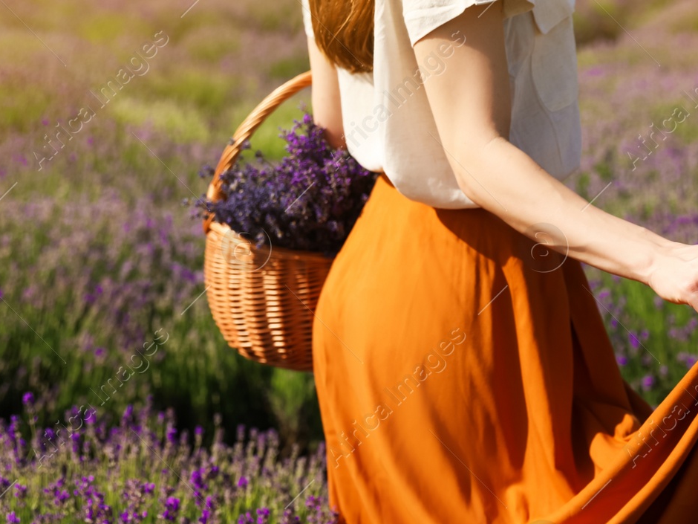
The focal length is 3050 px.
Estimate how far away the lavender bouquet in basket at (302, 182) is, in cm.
420.6
